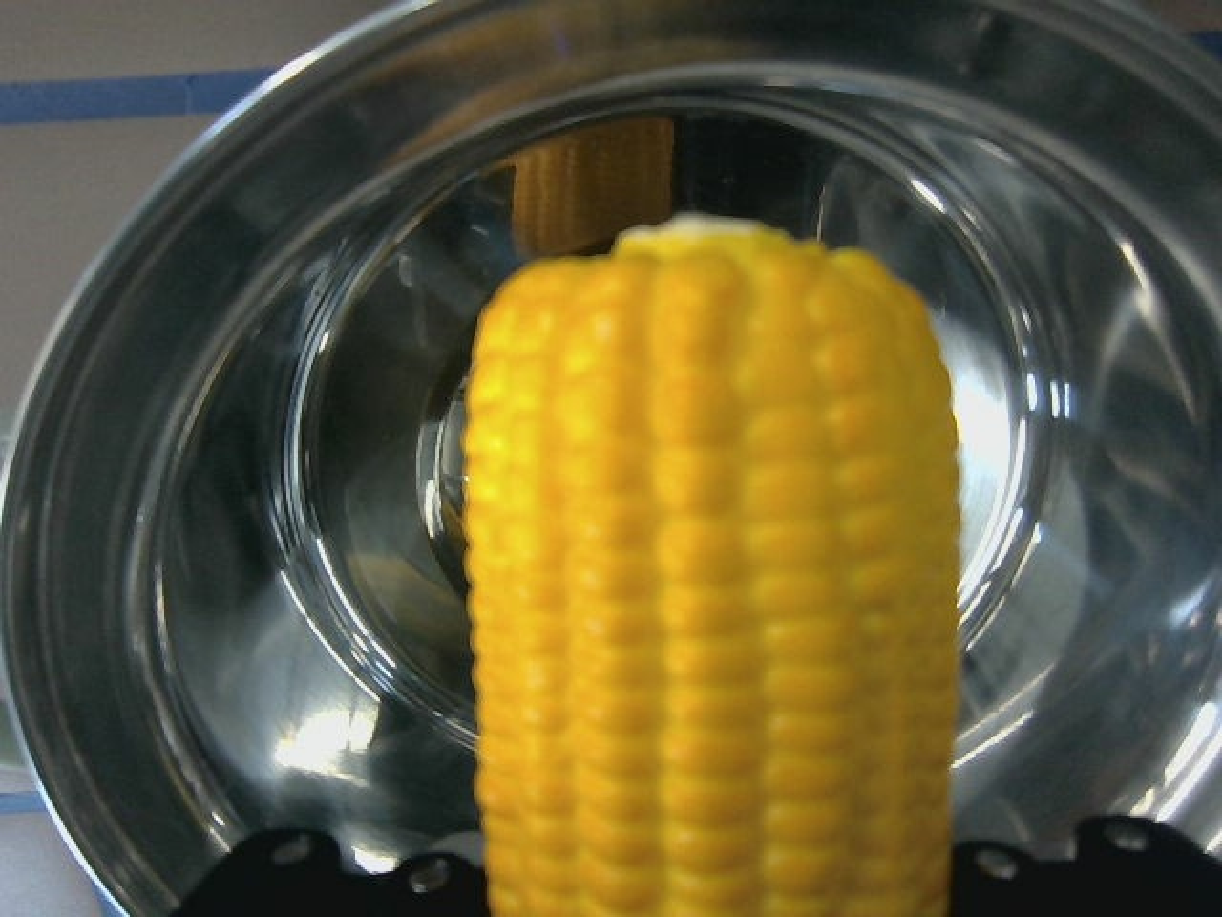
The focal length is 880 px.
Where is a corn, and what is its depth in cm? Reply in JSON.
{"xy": [711, 444], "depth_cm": 8.3}
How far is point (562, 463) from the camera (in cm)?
8.6
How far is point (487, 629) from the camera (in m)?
0.10
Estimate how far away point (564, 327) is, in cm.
8.8
